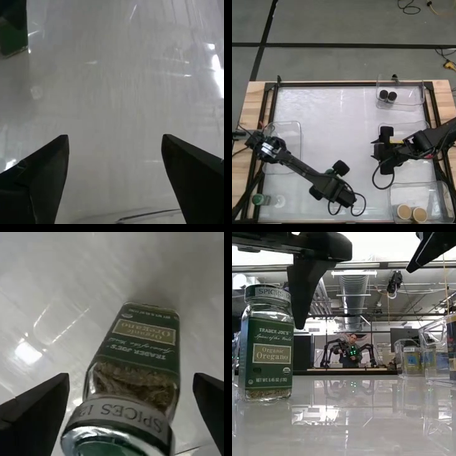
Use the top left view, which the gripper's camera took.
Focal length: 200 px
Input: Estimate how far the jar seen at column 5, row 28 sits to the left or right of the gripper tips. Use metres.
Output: It's 0.125 metres to the left.
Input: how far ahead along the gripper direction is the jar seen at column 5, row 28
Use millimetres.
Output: 163 millimetres or so.
